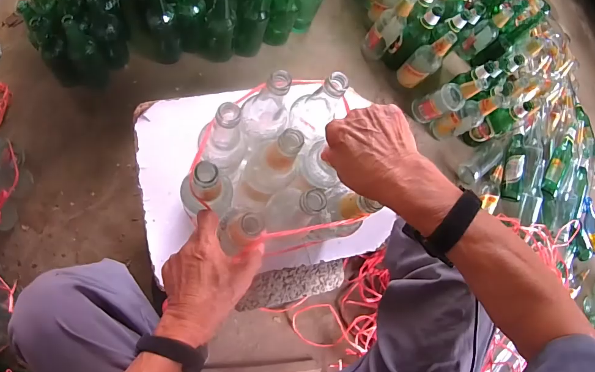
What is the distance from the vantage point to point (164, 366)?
32.4cm

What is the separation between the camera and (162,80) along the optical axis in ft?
2.786

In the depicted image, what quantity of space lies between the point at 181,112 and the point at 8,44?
661 mm

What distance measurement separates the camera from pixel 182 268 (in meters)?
0.389

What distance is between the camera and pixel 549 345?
0.233m

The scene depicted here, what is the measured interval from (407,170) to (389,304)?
0.775ft

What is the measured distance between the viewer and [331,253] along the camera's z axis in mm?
648

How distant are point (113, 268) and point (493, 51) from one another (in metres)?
1.182

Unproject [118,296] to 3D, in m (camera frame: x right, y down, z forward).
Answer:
(-0.199, 0.123, 0.376)

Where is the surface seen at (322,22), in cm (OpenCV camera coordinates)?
(7.7, -45.8, 98.9)

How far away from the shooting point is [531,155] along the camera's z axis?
99.6 centimetres

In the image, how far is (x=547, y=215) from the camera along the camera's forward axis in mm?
1014

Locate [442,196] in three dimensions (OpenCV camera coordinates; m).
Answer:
(0.127, 0.008, 0.314)

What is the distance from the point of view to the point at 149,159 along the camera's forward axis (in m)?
0.608

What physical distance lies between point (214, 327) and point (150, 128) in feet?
1.295

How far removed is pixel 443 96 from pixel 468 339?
619 millimetres

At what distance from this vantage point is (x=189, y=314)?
36.6 centimetres

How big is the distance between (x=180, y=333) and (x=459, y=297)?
32.2cm
